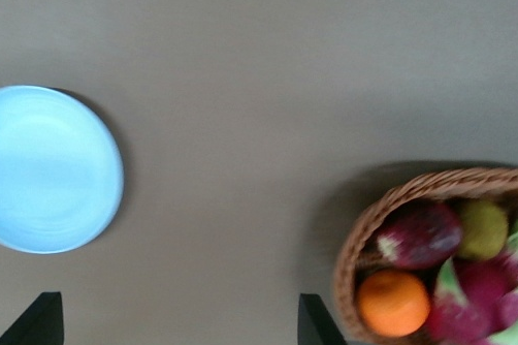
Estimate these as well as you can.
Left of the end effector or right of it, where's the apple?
Right

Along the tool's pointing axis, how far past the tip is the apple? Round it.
9 inches

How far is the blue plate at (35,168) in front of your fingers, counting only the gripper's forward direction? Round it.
12 inches

